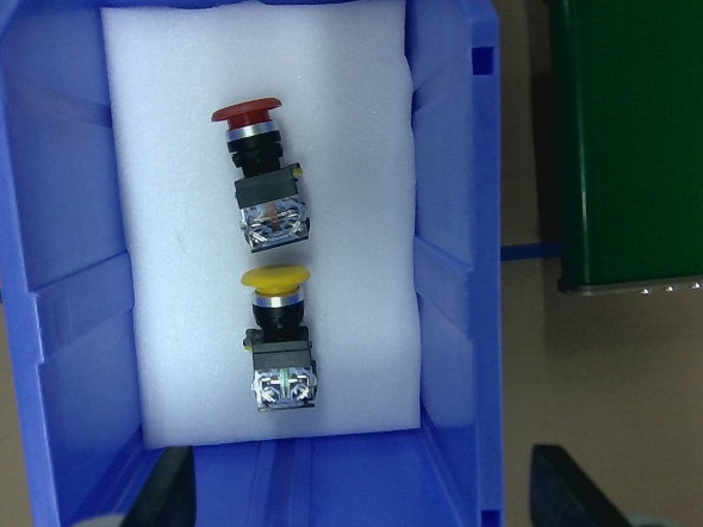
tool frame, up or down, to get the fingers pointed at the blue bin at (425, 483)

down

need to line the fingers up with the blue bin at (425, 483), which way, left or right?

right

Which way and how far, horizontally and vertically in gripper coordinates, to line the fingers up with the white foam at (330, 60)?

1.0 cm left, 15.2 cm up

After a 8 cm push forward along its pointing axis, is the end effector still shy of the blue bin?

yep

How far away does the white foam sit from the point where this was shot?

31.4 cm

